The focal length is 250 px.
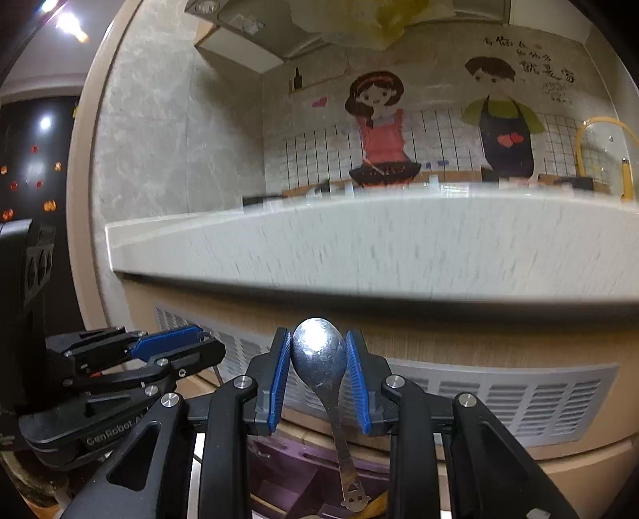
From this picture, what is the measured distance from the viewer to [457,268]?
0.102 meters

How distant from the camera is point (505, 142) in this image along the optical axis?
451 millimetres

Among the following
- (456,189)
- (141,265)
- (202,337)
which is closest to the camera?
(456,189)

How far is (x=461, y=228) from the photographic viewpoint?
0.319 feet

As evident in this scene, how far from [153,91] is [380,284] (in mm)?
755

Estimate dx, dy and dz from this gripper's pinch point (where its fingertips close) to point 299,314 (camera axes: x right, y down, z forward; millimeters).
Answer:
(-16, -3, 57)

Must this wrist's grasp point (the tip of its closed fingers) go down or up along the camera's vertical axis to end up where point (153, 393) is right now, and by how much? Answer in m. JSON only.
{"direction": "down", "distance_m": 0.020}

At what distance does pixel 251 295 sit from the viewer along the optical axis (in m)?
0.209

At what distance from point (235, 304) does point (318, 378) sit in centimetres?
13.8

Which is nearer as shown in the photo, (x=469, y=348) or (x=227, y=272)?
(x=469, y=348)

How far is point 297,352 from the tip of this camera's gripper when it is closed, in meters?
0.019

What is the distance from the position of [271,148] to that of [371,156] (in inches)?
15.25

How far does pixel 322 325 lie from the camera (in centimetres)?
11.9

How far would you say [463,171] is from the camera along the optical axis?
0.538 m

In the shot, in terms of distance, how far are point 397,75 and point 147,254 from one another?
79.0cm

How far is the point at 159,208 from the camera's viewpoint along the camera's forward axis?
51.9 cm

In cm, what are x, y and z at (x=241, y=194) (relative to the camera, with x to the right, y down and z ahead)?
(-25.8, -25.8, 77.1)

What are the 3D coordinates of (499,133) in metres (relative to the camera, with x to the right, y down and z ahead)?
(0.491, -0.374, 0.452)

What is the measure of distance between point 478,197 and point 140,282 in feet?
1.586

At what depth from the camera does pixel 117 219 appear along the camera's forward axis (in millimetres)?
420

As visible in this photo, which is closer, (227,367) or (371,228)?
(371,228)

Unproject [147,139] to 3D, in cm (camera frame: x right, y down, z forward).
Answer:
(-43.9, -33.9, 44.9)

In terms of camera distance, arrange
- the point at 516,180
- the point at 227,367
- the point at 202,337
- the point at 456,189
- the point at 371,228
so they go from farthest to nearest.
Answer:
the point at 516,180 → the point at 227,367 → the point at 202,337 → the point at 371,228 → the point at 456,189

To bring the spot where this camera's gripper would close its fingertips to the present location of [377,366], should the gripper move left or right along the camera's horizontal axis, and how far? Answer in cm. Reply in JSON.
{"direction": "right", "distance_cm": 2.2}

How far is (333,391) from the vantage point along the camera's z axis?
109mm

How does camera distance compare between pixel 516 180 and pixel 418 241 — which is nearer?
pixel 418 241

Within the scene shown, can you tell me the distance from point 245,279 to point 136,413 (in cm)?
11.9
